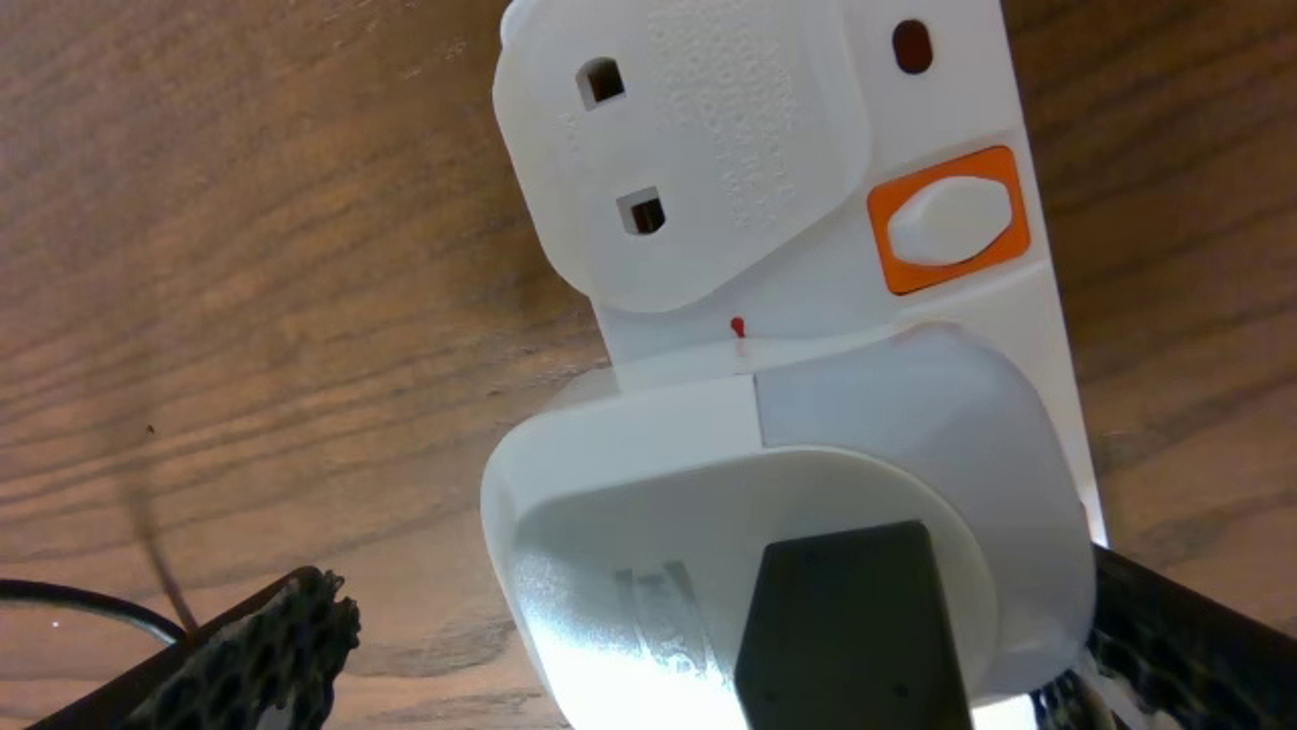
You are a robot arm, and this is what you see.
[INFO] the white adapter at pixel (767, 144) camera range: 8.8 cm
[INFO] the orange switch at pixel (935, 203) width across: 2.1 cm
